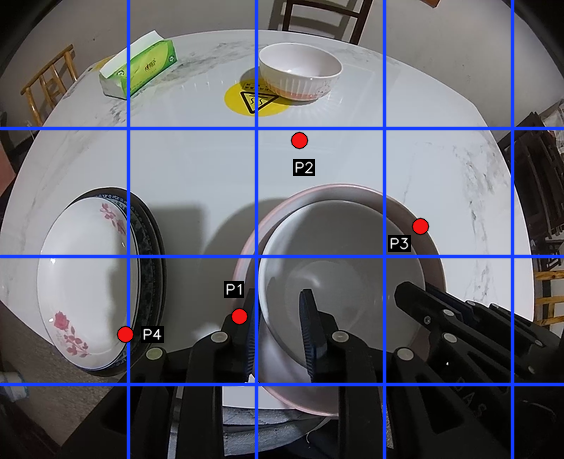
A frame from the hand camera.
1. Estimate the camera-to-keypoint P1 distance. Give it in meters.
0.092m
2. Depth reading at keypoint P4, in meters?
0.132m
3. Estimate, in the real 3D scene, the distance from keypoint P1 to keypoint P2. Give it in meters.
0.221m
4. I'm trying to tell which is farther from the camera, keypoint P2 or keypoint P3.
keypoint P2
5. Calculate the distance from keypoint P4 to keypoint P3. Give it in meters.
0.243m
